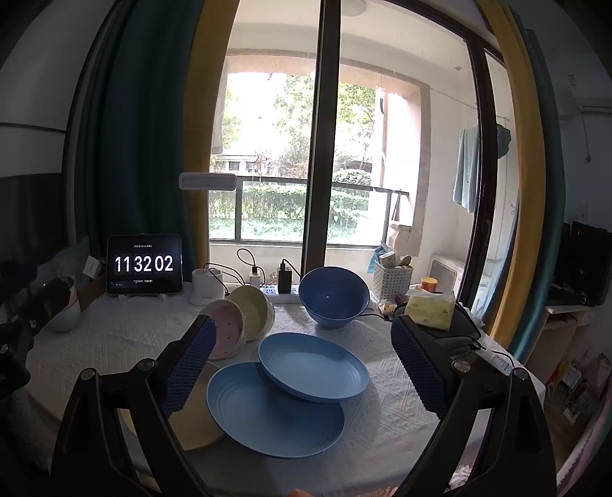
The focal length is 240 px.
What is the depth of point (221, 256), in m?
2.168
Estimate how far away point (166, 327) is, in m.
0.458
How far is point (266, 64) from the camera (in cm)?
157.7
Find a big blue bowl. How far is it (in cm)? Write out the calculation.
Pixel: (333, 296)
Opposite edges: (317, 268), (351, 320)
Apparent span = √((351 - 317)² + (320 - 268)²) = 62 px
Physical span ≈ 15.7 cm
Depth = focal length × physical span / apparent span = 240 × 15.7 / 62 = 60.8 cm
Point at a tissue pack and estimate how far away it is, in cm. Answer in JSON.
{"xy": [430, 308], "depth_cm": 47.7}
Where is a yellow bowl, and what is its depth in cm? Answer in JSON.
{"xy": [254, 315], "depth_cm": 46.0}
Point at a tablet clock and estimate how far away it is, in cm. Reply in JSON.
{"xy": [144, 264], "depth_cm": 57.2}
